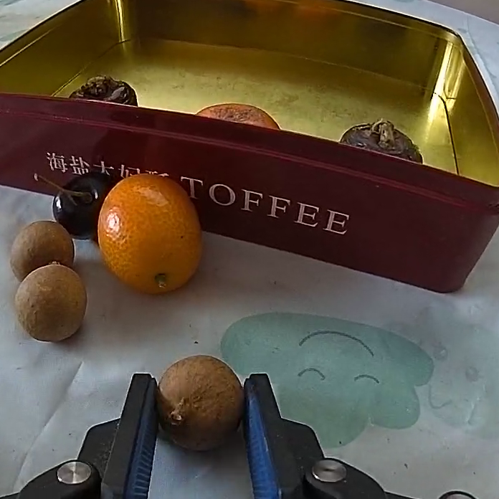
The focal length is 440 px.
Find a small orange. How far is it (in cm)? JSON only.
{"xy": [147, 224], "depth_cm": 13.5}
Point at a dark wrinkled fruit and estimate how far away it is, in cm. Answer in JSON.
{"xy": [99, 88], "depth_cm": 19.9}
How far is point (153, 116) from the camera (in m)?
0.140
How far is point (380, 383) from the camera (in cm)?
13.0
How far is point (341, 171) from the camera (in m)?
0.130
